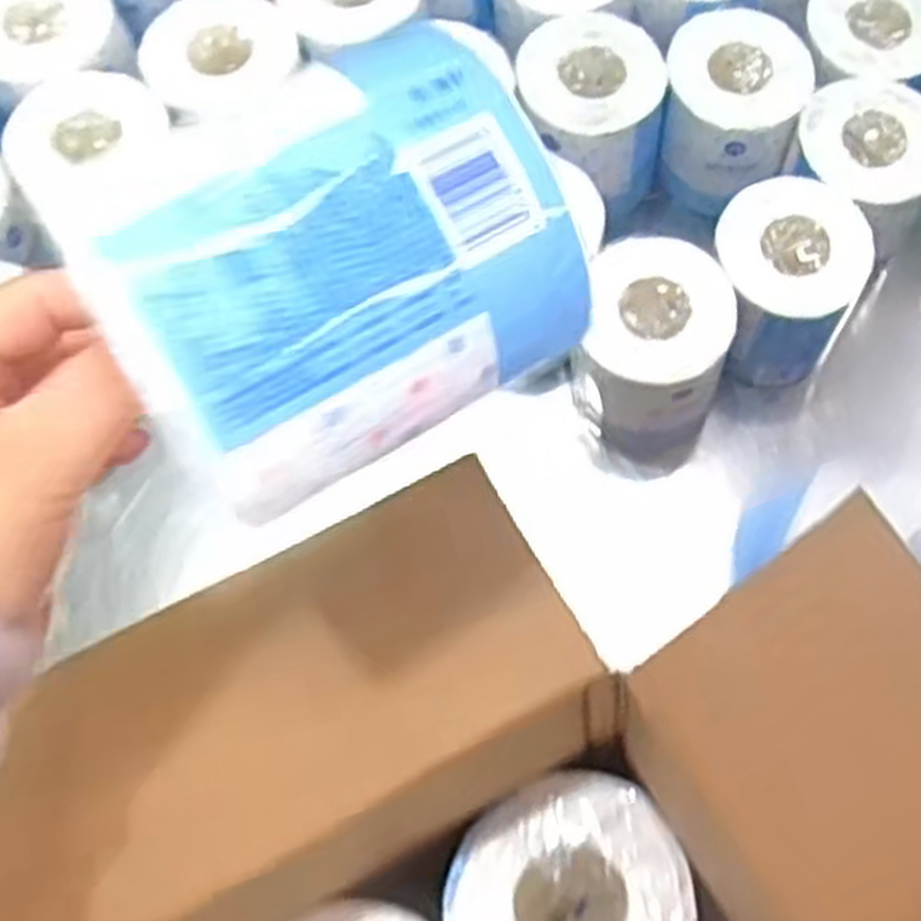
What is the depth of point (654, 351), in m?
0.67
